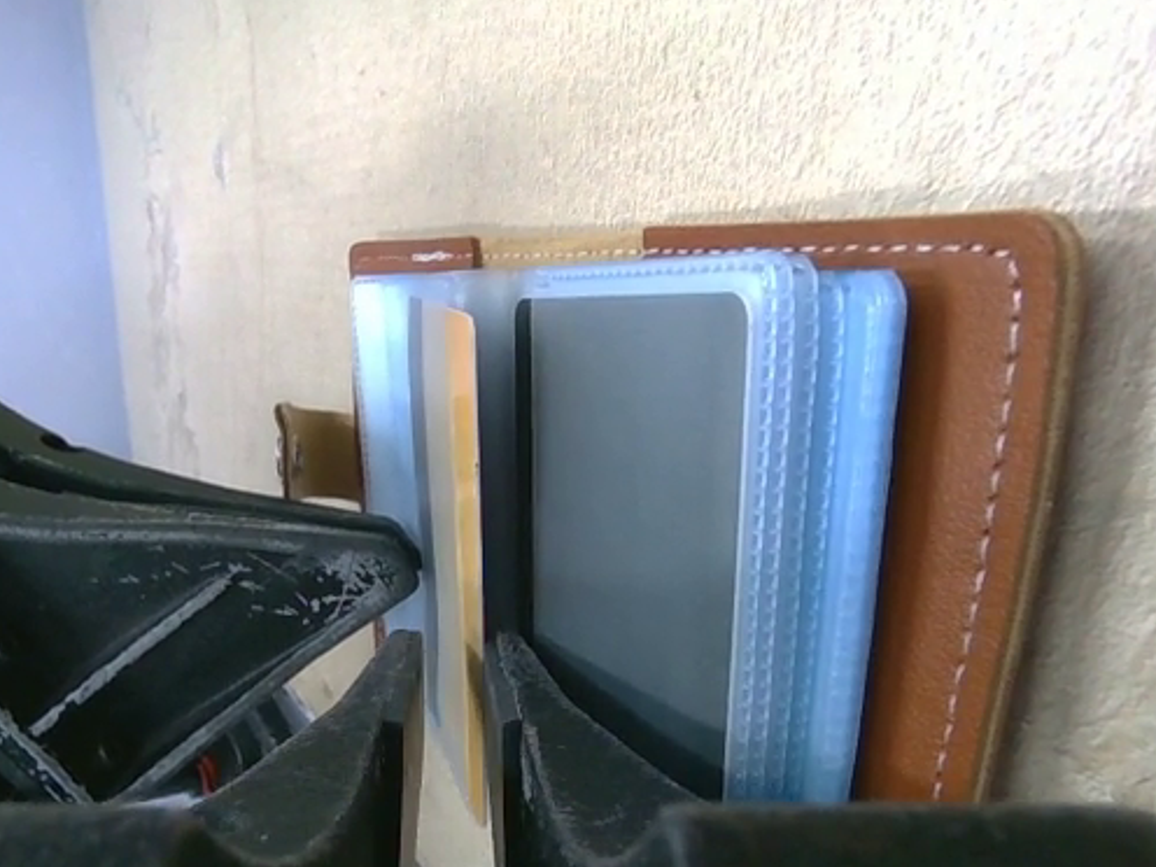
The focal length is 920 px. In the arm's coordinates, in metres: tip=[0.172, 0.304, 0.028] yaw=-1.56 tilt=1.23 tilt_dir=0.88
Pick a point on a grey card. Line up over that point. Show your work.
Grey card: pixel (632, 495)
Going straight down, the gripper lands at: (558, 633)
Offset right in the image ~ 0.037 m
Offset up in the image ~ 0.031 m
Image right, in the arm's axes = (cos(yaw), sin(yaw)) = (cos(-1.56), sin(-1.56)) = (0.011, -1.000)
Image up, in the arm's axes = (-sin(yaw), cos(yaw)) = (1.000, 0.011)
Move = offset right * image right + offset up * image up = 0.037 * (0.011, -1.000) + 0.031 * (1.000, 0.011) = (0.031, -0.037) m
Goal = tip + move = (0.172, 0.304) + (0.031, -0.037) = (0.203, 0.267) m
Length of the move = sqrt(0.031**2 + (-0.037)**2) = 0.048 m
Already lined up (within 0.02 m)? 0.048 >= 0.02, so no
